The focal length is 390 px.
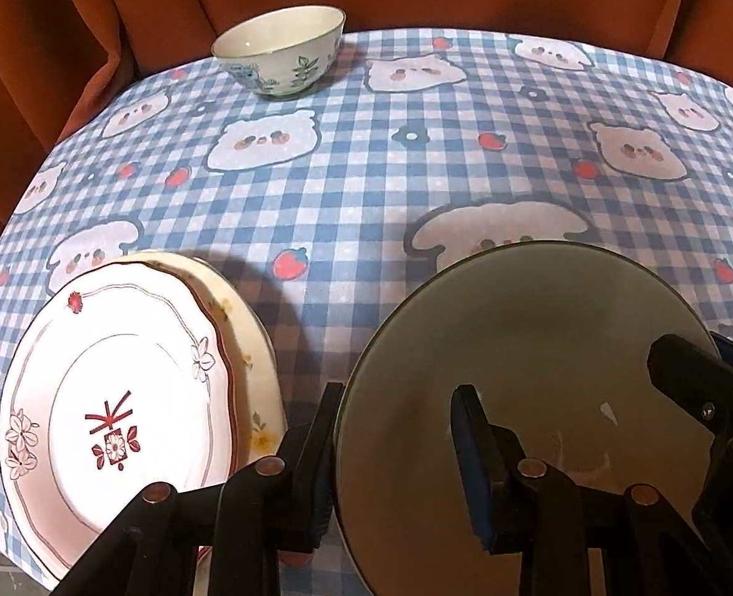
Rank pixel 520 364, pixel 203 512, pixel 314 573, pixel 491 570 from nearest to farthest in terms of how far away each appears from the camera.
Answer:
1. pixel 203 512
2. pixel 491 570
3. pixel 520 364
4. pixel 314 573

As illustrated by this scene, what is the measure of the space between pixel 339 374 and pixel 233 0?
0.448 m

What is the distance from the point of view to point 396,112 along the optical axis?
0.302 meters

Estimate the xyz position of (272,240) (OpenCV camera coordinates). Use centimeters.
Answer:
(-6.1, -3.7, 24.5)

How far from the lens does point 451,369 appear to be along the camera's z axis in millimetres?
112

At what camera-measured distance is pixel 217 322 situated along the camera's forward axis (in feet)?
0.549

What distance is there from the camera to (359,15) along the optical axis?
0.372 metres

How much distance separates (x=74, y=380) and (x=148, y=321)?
0.236 feet

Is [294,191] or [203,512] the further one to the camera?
[294,191]

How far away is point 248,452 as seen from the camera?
0.458ft

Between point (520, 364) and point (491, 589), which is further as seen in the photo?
point (520, 364)

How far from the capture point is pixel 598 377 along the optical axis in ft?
0.364

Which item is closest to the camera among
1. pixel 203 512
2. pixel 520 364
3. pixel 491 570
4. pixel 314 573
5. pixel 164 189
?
pixel 203 512

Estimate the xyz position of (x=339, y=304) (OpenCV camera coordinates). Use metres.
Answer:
(-0.015, 0.004, 0.217)

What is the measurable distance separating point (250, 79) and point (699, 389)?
1.152 feet

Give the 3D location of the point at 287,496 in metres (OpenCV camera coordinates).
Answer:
(-0.017, 0.041, 0.072)

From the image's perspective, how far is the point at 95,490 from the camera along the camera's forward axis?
0.149m

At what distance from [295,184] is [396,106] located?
0.398ft

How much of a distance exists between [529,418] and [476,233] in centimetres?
14.1

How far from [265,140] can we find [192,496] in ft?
0.961

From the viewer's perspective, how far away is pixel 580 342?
11.2 cm

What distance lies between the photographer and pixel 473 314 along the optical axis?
0.110 meters

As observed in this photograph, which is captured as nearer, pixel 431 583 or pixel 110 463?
pixel 431 583
